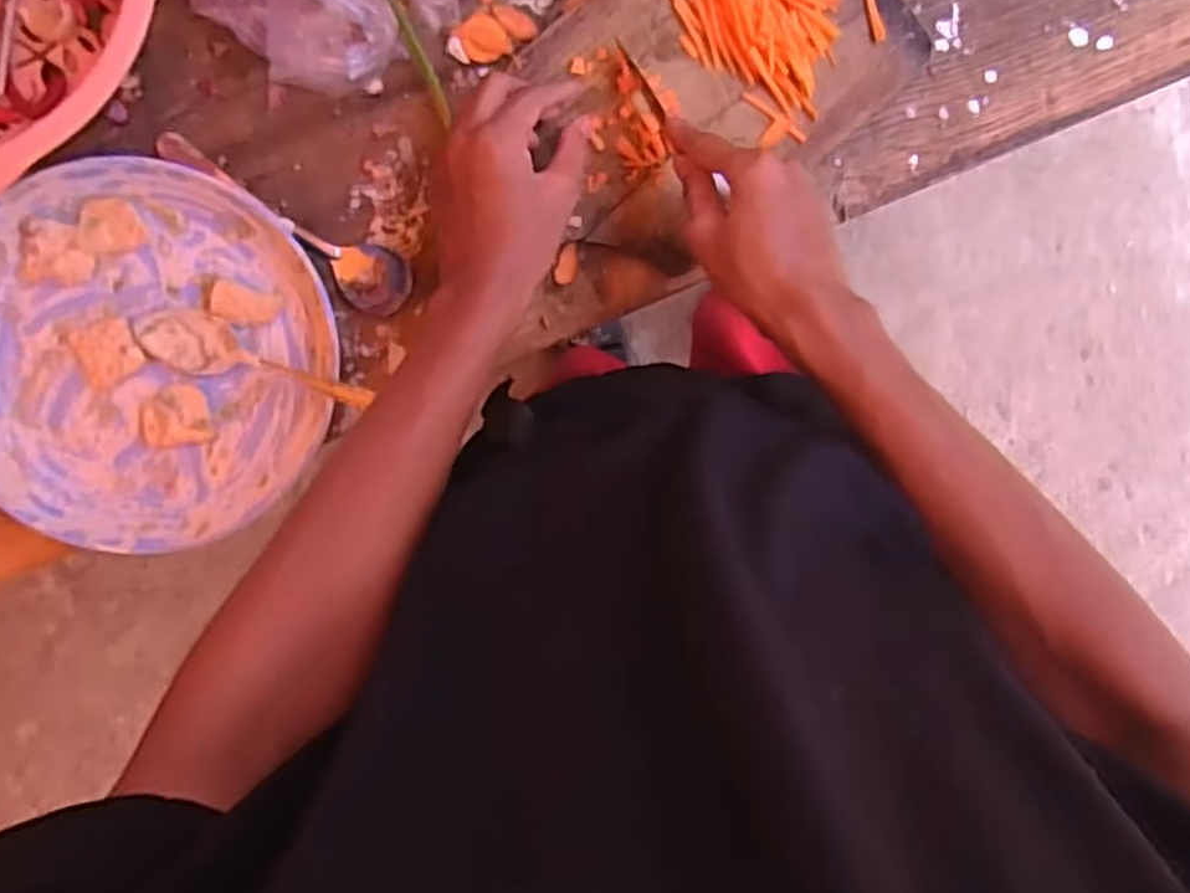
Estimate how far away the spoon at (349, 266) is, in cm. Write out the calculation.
Edges: (156, 151), (411, 289)
Physical span across the line of sight ≈ 17.4 cm
Span in pixels = √((411 - 156)² + (289 - 151)²) = 290 px
Focal length ≈ 890 px
Distance from the camera = focal length × physical span / span in pixels = 890 × 17.4 / 290 = 53.4 cm
